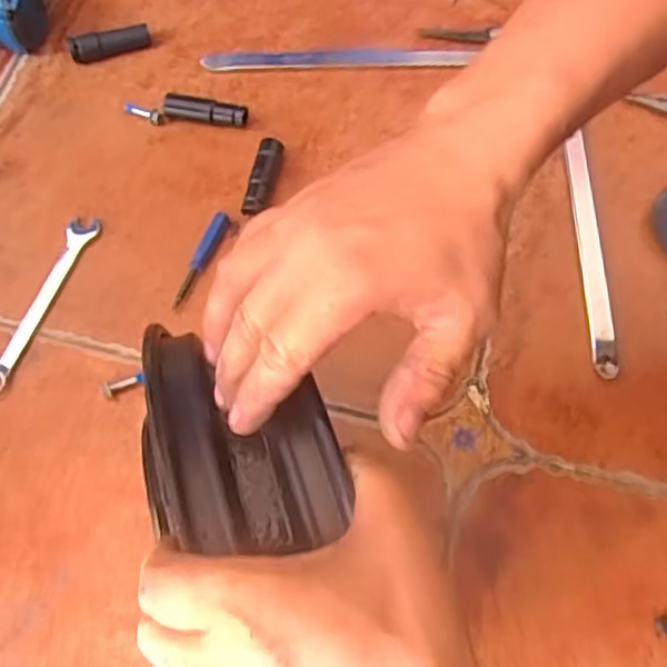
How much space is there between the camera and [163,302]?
59.1cm

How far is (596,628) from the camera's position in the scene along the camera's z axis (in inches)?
19.74

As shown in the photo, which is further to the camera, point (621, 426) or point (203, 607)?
point (621, 426)

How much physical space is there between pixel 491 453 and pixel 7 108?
53.7cm

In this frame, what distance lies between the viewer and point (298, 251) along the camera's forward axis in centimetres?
26.5

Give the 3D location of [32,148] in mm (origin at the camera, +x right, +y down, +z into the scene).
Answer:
(-277, -171, 642)

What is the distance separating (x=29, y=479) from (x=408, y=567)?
1.278 ft

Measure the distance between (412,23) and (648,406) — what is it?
1.400 ft

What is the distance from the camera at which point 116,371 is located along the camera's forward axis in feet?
1.855

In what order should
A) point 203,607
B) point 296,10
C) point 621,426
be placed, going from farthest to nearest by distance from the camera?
point 296,10
point 621,426
point 203,607

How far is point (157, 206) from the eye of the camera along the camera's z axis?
62.4 centimetres

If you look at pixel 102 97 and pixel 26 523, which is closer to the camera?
pixel 26 523

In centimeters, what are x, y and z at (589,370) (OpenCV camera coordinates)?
(21.1, 3.0, 57.7)

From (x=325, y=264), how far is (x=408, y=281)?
1.23 inches

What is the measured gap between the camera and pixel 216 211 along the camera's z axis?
62.2cm

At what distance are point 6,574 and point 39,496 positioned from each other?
57 millimetres

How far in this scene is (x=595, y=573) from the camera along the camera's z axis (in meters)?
0.510

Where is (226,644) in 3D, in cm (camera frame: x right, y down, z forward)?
(-3.4, 9.7, 22.2)

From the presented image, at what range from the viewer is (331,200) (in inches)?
10.64

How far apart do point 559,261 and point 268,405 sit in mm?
394

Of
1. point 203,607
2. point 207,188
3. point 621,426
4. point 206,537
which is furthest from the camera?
point 207,188

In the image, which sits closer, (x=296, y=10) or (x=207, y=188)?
(x=207, y=188)

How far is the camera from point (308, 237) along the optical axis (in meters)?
0.263
